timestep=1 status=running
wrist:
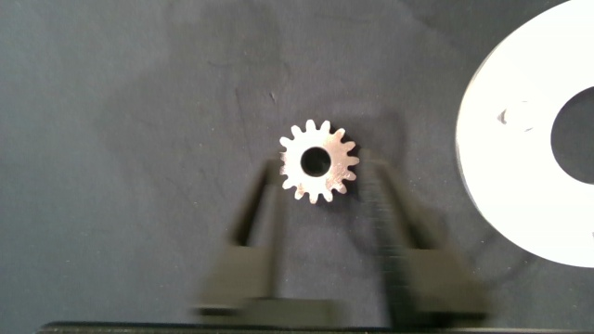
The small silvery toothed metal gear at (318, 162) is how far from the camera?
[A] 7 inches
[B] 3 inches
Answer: A
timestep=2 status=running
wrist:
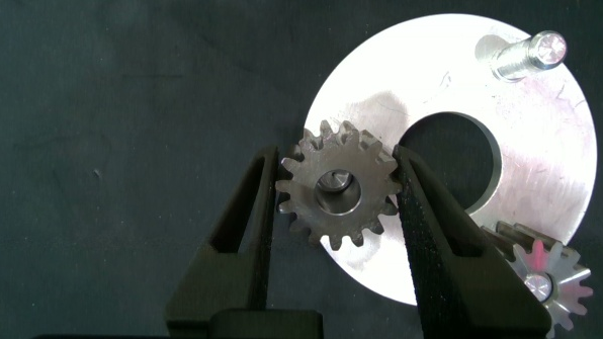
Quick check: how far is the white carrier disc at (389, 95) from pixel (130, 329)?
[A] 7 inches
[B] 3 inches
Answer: A
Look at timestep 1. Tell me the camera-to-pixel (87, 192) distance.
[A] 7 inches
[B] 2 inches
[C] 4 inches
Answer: A
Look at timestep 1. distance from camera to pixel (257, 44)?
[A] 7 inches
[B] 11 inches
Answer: A
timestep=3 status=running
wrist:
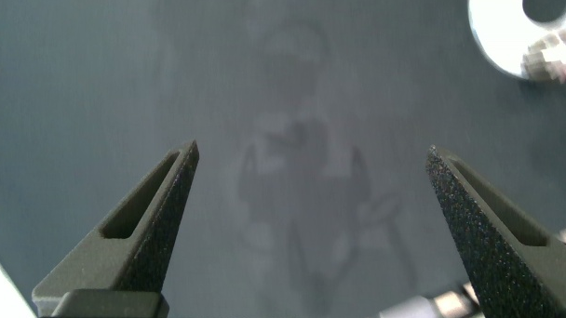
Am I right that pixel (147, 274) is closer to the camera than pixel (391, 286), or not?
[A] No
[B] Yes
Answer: B
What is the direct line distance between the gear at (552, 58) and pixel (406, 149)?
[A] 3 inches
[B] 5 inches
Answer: B
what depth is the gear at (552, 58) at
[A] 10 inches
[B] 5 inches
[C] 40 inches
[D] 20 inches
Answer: A
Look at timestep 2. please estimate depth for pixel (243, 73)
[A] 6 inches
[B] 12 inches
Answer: A
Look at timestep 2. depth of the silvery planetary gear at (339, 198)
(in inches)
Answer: 5 inches
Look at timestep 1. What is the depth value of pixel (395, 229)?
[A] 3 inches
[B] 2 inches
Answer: A
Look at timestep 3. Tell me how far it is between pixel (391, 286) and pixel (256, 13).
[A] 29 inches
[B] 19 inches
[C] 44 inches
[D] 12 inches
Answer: D
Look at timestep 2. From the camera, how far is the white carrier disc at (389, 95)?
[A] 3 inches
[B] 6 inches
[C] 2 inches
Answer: B
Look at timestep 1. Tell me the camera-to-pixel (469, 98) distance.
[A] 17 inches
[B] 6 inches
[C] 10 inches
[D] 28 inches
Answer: B
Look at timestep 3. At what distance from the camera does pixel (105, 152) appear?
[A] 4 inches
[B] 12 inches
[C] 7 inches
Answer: B
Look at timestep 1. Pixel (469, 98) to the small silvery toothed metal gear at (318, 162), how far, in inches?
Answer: 3 inches
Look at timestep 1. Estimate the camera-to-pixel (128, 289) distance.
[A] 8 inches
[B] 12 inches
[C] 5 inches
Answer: A
